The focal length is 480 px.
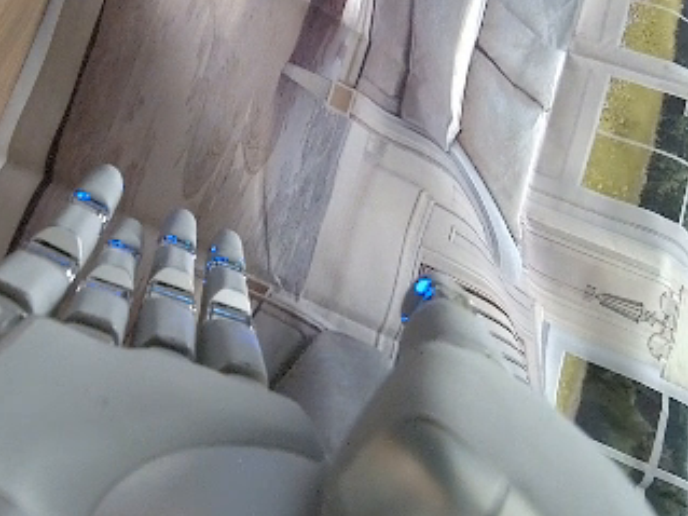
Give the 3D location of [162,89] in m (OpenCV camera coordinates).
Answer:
(-0.156, -0.134, 0.381)

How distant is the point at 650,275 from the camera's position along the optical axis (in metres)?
0.700

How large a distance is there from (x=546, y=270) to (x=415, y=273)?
28.4cm

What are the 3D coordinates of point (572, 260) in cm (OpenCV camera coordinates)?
(27.8, 0.0, 69.3)

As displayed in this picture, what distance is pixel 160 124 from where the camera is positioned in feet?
1.252

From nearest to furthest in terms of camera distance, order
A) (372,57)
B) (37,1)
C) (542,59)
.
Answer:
1. (37,1)
2. (372,57)
3. (542,59)

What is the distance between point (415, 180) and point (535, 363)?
0.872 ft

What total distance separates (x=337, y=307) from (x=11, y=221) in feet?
0.965

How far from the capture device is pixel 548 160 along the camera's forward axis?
706 mm

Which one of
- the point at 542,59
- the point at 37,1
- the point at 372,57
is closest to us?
the point at 37,1

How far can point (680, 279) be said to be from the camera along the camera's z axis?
0.721m

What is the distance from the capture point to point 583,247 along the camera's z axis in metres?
0.696

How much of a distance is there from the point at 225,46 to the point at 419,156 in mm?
211

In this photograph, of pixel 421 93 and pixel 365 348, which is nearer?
pixel 365 348

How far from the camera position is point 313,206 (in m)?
0.430

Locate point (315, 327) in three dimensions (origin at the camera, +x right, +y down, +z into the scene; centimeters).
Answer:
(-2.8, 5.5, 42.4)

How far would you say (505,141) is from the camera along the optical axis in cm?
66.2

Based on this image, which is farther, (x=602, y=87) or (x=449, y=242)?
(x=602, y=87)

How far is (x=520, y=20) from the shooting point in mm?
709

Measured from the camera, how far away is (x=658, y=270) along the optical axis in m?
0.703

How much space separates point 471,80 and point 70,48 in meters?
0.466

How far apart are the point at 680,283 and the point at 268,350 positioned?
1.870 feet
